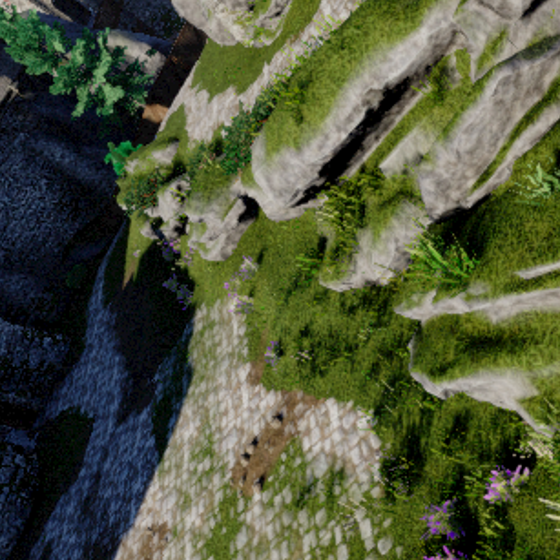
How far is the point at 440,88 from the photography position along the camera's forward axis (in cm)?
985

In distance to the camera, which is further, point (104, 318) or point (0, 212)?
point (0, 212)

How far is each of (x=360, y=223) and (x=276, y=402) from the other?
499 cm

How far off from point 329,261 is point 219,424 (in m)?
5.79

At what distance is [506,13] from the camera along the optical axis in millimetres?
8105

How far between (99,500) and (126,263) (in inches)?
547

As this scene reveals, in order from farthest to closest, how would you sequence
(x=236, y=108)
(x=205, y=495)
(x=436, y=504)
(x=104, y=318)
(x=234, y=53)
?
1. (x=104, y=318)
2. (x=234, y=53)
3. (x=236, y=108)
4. (x=205, y=495)
5. (x=436, y=504)

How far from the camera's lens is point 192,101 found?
26.3m

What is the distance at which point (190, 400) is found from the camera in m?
18.5

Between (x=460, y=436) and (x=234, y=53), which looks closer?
(x=460, y=436)

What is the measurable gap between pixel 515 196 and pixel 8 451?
2833 centimetres

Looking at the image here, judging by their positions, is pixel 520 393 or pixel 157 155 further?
pixel 157 155

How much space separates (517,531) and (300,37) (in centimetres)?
1452

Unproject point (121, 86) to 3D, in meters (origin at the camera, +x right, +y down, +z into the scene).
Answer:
(-7.95, -10.19, 33.66)

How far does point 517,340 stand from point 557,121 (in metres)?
3.02

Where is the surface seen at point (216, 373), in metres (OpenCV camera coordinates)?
(-1.70, 2.78, 17.89)

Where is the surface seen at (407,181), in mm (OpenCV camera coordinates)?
(2577, -1933, 11308)

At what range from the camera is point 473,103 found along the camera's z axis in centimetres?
756

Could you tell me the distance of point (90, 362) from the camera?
97.9 ft

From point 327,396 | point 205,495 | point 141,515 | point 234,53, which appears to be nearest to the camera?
point 327,396

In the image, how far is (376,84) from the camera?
1022cm

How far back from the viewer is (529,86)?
7538 mm

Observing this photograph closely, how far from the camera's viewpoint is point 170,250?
25378mm
